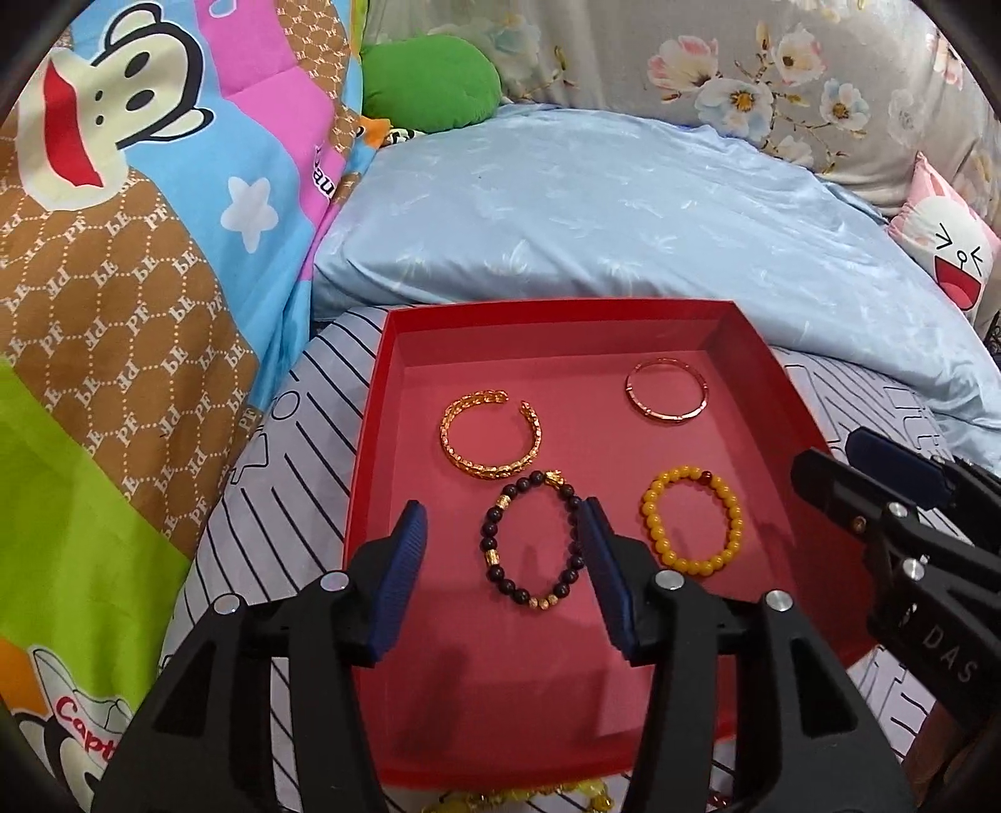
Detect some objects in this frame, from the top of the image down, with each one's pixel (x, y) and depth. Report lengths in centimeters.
light blue blanket: [530, 201]; 35.6 cm
yellow beaded bracelet: [669, 558]; 16.7 cm
red box: [478, 690]; 13.5 cm

